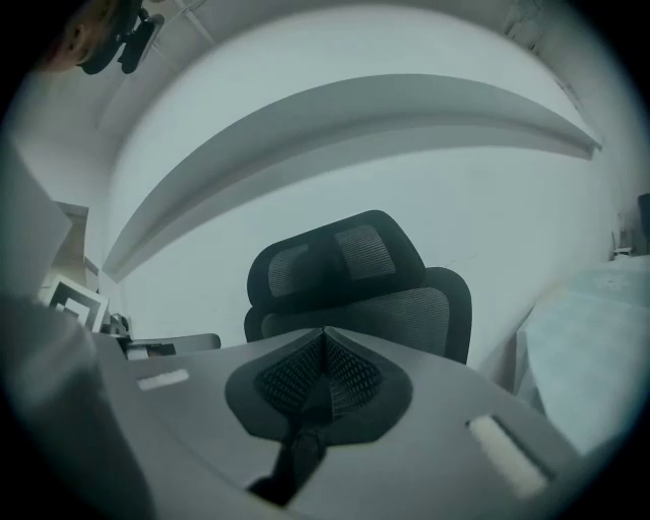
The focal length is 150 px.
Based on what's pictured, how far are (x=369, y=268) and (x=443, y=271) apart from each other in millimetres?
152

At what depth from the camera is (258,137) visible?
0.39m

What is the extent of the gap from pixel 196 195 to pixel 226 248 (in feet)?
1.05

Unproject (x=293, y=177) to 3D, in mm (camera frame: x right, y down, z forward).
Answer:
(-104, -255, 453)

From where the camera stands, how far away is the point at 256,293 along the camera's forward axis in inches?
13.21

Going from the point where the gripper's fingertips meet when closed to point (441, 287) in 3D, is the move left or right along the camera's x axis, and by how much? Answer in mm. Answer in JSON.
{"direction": "right", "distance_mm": 235}

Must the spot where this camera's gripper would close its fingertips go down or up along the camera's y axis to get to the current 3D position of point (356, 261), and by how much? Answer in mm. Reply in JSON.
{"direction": "up", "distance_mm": 44}

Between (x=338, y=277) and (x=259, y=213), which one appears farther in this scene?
(x=259, y=213)

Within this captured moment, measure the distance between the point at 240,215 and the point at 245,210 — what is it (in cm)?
2.6

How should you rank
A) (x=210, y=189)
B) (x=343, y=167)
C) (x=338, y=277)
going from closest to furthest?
(x=338, y=277), (x=343, y=167), (x=210, y=189)

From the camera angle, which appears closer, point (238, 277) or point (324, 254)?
point (324, 254)

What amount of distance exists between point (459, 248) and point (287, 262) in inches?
19.01

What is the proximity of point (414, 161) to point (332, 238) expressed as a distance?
1.202ft

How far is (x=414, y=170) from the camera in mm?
393

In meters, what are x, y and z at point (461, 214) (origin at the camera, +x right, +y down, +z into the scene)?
(0.410, -0.127, 0.365)

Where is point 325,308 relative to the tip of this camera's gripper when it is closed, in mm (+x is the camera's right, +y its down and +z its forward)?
(7, 66, 237)

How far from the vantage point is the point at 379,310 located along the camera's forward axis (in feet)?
1.00

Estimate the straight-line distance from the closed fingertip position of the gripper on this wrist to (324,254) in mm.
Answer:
247

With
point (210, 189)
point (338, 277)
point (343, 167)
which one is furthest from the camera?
point (210, 189)

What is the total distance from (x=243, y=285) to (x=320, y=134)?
0.57 metres

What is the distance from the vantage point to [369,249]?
298 mm

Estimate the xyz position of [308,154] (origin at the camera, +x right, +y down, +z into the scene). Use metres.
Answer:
(-0.057, -0.335, 0.448)

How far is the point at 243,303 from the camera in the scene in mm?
468

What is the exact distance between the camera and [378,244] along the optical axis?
0.28 meters

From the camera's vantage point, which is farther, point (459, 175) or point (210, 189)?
point (210, 189)

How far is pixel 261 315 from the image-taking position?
393 millimetres

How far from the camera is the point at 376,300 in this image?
308mm
